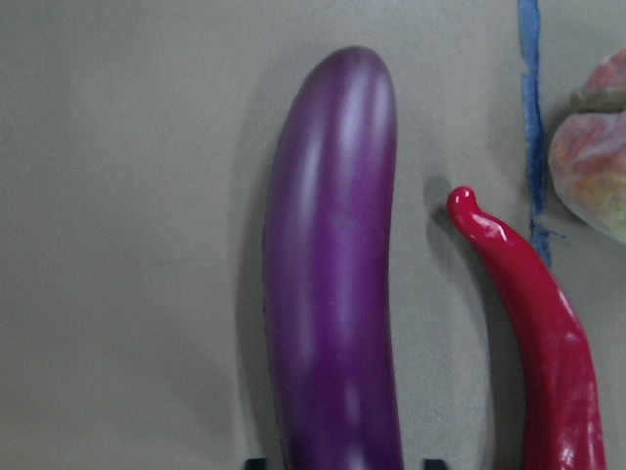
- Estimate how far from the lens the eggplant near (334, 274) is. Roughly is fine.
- 0.14 m, roughly.
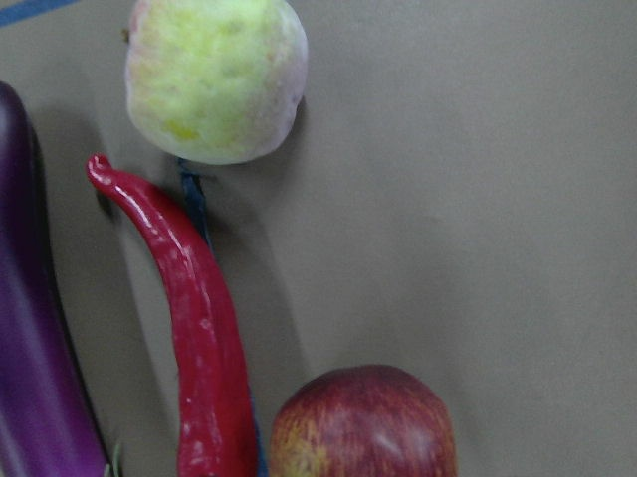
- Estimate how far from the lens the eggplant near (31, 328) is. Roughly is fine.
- 0.21 m, roughly.
